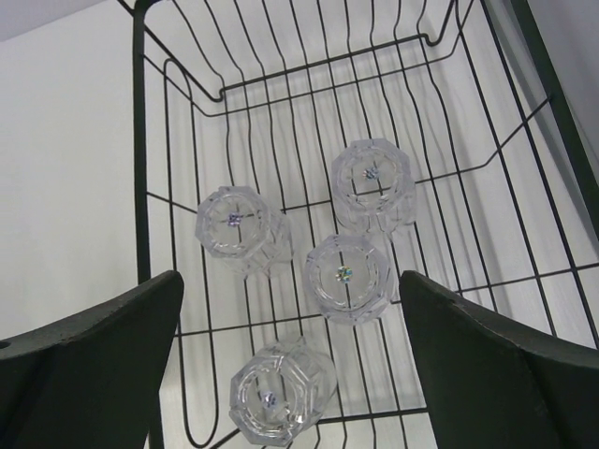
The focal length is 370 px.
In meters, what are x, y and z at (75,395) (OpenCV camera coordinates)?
(-0.050, 0.037, 0.080)

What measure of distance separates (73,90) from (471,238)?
1.859 ft

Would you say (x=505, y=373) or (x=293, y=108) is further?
(x=293, y=108)

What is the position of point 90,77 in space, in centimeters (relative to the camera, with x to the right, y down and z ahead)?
(-30.3, -21.8, 52.5)

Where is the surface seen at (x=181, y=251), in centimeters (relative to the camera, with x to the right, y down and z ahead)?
(-14.1, 2.8, 43.6)

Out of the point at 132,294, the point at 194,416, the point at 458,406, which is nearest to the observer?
the point at 458,406

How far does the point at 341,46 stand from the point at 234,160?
0.627 feet

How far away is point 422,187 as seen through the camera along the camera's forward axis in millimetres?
391

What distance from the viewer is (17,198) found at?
0.51 metres

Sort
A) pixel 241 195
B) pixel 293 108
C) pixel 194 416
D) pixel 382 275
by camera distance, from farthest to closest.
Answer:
pixel 293 108
pixel 194 416
pixel 241 195
pixel 382 275

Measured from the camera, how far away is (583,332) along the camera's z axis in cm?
33.4

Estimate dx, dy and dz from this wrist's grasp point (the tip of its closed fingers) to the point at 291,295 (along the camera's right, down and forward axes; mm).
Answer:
(-5, 53, 248)

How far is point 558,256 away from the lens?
0.35m

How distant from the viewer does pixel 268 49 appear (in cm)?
47.0

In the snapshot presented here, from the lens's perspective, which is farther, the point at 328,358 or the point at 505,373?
the point at 328,358

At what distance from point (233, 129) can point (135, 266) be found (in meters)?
0.21

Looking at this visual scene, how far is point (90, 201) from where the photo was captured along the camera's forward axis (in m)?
0.48

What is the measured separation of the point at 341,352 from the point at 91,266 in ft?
1.07

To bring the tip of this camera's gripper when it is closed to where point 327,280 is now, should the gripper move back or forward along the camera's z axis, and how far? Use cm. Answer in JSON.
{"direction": "forward", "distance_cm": 13.9}

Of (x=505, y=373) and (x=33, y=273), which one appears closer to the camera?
(x=505, y=373)

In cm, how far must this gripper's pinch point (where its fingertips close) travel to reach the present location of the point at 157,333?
5.3

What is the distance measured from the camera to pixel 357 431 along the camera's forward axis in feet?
1.17

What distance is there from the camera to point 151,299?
11.9 cm

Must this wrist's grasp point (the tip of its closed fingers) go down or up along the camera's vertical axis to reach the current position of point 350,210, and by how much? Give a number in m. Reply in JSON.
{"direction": "up", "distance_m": 0.034}

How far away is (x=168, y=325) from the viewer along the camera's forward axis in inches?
5.29

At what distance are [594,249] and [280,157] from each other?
33.4 centimetres

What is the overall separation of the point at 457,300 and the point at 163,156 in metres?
0.44
